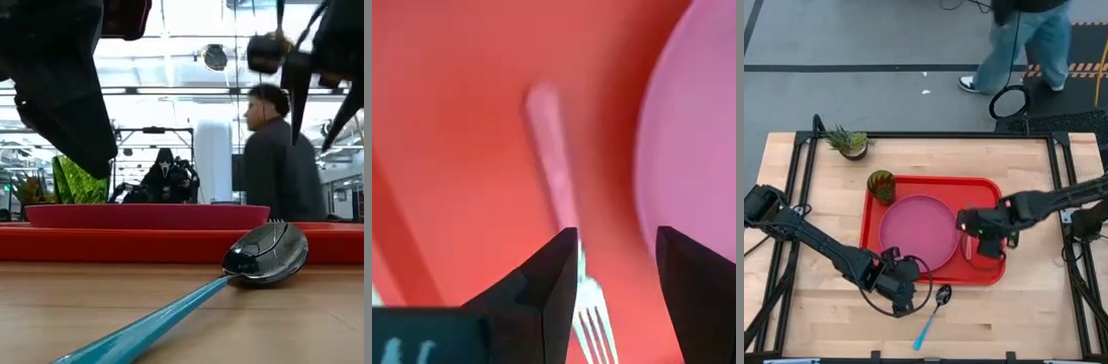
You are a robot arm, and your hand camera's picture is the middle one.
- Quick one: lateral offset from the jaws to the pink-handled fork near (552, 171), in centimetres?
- 3.0 cm to the left
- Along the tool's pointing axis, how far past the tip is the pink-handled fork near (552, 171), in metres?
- 0.094 m
